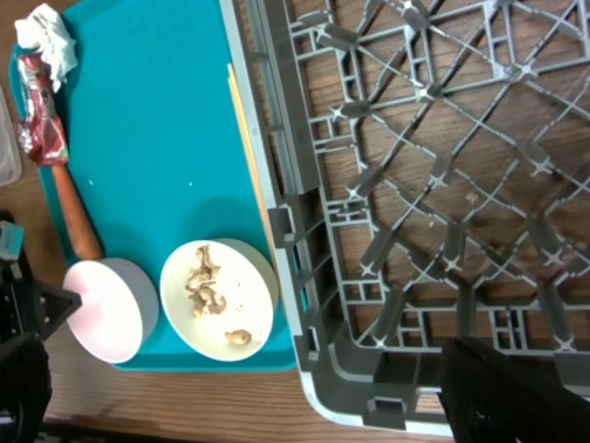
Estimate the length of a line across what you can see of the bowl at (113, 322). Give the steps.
Real size ~ 12.1 cm
Edges: (107, 259), (119, 363)
Size in pixels = sqrt((119 - 107)**2 + (363 - 259)**2) = 105 px
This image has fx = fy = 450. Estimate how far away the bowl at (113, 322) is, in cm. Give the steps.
Distance = focal length * real size / size in pixels = 450 * 12.1 / 105 = 51.9 cm
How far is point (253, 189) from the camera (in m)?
0.43
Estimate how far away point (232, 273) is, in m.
0.44
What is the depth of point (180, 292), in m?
0.46
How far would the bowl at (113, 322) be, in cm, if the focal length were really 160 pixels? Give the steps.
Distance = focal length * real size / size in pixels = 160 * 12.1 / 105 = 18.4 cm
